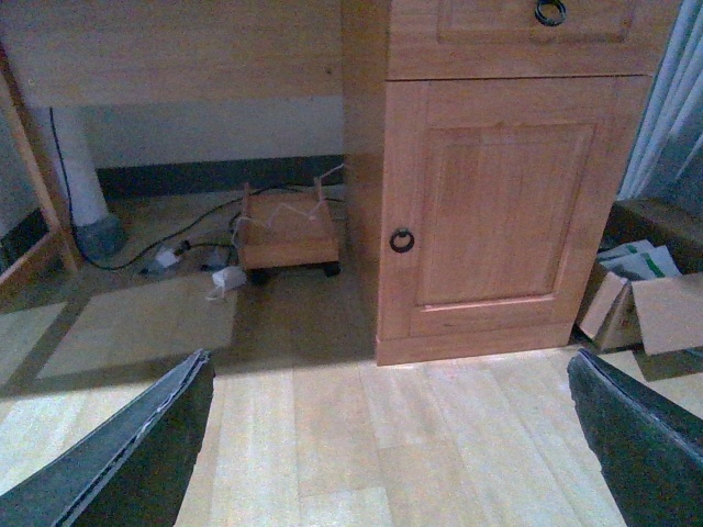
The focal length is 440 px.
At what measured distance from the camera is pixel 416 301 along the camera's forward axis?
2.637 feet

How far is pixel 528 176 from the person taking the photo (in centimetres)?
71.2

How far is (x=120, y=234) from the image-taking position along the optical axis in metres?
1.392

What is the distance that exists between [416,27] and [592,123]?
32.0 centimetres

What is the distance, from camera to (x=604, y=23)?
0.605 m

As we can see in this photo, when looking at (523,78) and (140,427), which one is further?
(523,78)

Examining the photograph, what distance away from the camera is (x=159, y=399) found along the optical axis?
81 mm

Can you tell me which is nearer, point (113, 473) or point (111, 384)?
point (113, 473)

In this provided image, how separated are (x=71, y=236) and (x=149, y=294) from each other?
0.334 m

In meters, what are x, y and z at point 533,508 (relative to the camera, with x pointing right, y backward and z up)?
(0.261, -0.624, -0.346)

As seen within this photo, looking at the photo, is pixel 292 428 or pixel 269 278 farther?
pixel 269 278

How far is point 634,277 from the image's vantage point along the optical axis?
2.746ft

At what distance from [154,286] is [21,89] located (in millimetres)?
532

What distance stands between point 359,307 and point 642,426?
96.8cm

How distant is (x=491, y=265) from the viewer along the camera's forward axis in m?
0.787

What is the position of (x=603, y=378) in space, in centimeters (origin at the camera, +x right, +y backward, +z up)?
(5.1, -8.8, -2.2)

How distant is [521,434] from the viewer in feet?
2.412
